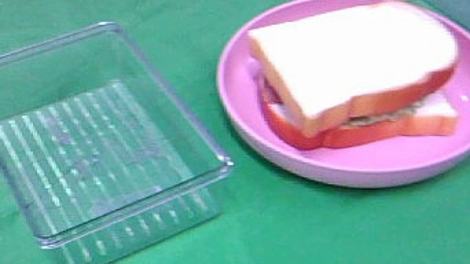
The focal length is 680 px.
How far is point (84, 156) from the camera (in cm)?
51.2
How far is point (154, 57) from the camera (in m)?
0.589
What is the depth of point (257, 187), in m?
0.485
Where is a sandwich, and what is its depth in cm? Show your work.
Position in the image: (351, 77)
Endpoints: (257, 87), (456, 62)
Size in pixels = √((456 − 257)² + (87 − 62)²) = 201 px
Physical size ≈ 14.3 cm
Depth = focal length × physical size / size in pixels = 680 × 14.3 / 201 = 48.4 cm
